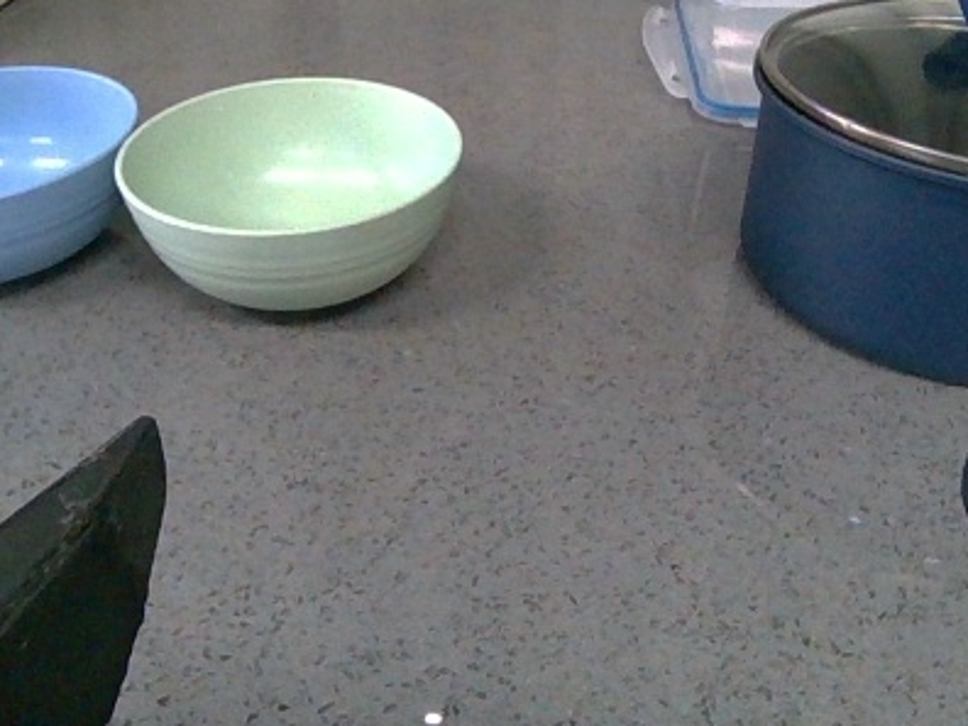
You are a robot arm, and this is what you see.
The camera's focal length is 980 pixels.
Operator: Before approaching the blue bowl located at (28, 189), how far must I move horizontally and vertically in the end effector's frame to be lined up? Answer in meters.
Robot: The in-plane displacement from the gripper axis to the blue bowl located at (28, 189) amounts to 0.169m to the left and 0.096m down.
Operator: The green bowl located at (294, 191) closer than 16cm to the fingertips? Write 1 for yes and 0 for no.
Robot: 0
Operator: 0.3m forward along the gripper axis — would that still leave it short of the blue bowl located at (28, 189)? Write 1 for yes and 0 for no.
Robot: 0
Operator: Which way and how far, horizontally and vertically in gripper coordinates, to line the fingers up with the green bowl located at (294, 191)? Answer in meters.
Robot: Move the gripper 0.085m to the left and 0.134m down.
